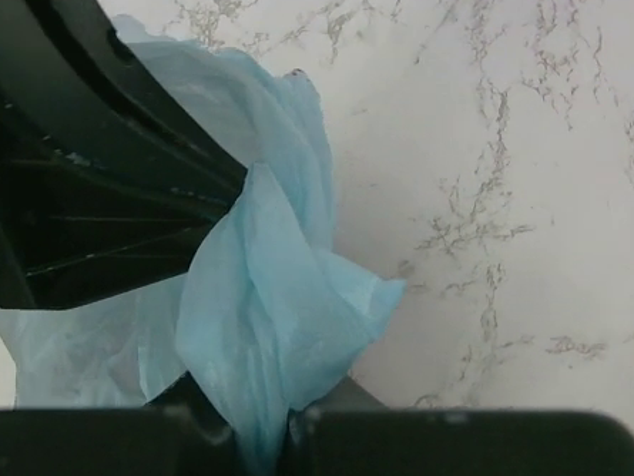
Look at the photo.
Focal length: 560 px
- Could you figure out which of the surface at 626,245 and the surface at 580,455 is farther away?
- The surface at 626,245
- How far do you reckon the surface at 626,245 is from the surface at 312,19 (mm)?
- About 297 millimetres
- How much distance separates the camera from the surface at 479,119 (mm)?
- About 438 millimetres
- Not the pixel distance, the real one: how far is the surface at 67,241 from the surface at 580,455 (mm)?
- About 127 millimetres
